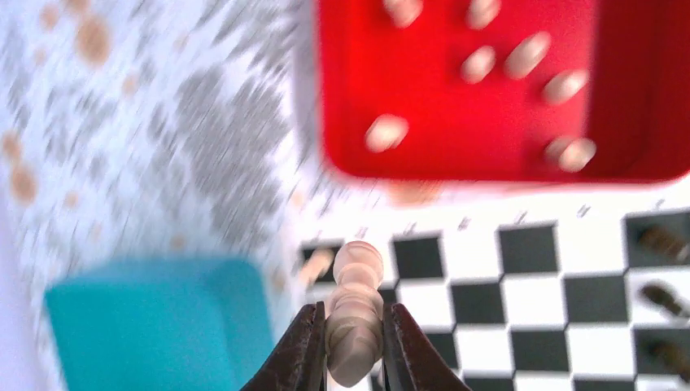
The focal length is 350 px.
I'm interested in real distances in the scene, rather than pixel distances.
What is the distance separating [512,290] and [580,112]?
12.4 centimetres

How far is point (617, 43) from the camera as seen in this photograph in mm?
201

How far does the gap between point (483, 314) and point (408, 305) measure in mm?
54

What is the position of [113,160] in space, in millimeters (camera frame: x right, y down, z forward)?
(-219, -32, 328)

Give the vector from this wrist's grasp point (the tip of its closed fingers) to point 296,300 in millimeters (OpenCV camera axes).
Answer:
(-44, 55, 202)

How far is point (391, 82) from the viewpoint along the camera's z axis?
0.792 feet

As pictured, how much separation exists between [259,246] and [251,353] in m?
0.085

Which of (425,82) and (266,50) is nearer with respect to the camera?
(425,82)

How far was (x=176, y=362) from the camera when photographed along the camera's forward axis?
349 mm

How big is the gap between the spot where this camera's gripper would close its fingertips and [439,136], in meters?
0.173

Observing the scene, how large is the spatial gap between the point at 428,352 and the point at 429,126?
7.71 inches

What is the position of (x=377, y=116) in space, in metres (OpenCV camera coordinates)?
(0.022, -0.054, 0.248)

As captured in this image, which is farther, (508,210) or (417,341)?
(508,210)

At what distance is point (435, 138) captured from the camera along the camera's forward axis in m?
0.240

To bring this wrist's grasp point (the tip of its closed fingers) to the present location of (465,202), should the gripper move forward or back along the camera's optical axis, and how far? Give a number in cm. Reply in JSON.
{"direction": "forward", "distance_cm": 14.8}

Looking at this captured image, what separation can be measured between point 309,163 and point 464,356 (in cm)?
18.7

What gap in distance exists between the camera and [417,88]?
0.778ft

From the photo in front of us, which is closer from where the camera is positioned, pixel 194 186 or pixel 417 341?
pixel 417 341

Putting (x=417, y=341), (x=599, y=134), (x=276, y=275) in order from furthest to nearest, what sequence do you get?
(x=276, y=275)
(x=599, y=134)
(x=417, y=341)

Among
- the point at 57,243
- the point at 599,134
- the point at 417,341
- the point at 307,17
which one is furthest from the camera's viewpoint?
the point at 57,243

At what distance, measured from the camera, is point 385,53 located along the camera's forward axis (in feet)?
0.784

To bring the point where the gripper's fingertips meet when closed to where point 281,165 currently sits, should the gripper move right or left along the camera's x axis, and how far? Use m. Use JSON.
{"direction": "left", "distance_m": 0.053}

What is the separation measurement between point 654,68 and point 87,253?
1.603 feet

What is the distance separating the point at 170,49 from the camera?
0.289m

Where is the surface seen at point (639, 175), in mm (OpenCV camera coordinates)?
(168, -11, 200)

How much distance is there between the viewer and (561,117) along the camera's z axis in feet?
0.709

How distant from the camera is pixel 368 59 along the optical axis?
243 millimetres
